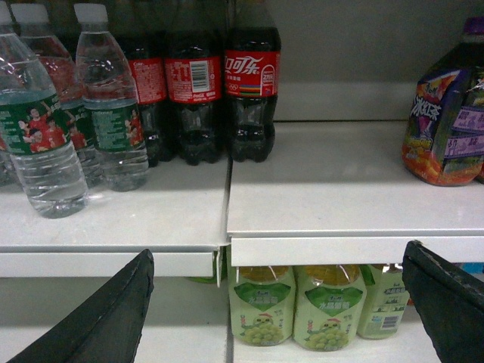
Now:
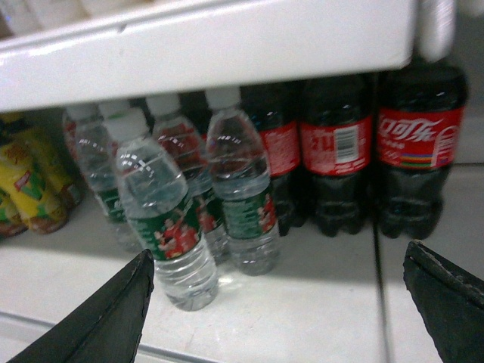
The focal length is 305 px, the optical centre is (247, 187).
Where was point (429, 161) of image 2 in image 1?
[258, 91]
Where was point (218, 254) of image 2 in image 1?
[90, 177]
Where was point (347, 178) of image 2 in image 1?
[202, 107]
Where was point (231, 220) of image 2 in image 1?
[100, 131]
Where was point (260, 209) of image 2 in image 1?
[127, 122]
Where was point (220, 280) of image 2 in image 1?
[91, 196]
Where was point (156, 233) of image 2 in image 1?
[20, 122]
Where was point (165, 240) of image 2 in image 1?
[30, 131]
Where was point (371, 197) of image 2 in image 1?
[224, 129]
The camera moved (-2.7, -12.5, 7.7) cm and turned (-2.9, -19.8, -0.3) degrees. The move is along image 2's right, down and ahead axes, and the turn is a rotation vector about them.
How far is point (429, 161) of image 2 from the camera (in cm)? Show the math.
In image 1: (258, 91)
Lens distortion: small
Without the rotation = (258, 91) rotated by (2.9, 19.8, 0.3) degrees = (371, 66)
Parallax in y = 66 - 161 = -95 px
Pixels from centre = 66 - 187 = -121 px
Depth = (focal length * move down - pixels from centre * move ahead) / parallax = (305 * (-12.5) - (-121) * 7.7) / (-95) = (-3812.5 - (-931.7)) / (-95) = -2880.8 / (-95) = 30.3 cm
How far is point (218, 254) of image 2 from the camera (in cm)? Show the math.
In image 1: (90, 177)
Lens distortion: small
Without the rotation = (90, 177) rotated by (2.9, 19.8, 0.3) degrees = (207, 163)
Parallax in y = 163 - 254 = -91 px
Pixels from centre = 163 - 187 = -24 px
Depth = (focal length * move down - pixels from centre * move ahead) / parallax = (305 * (-12.5) - (-24) * 7.7) / (-91) = (-3812.5 - (-184.8)) / (-91) = -3627.7 / (-91) = 39.9 cm
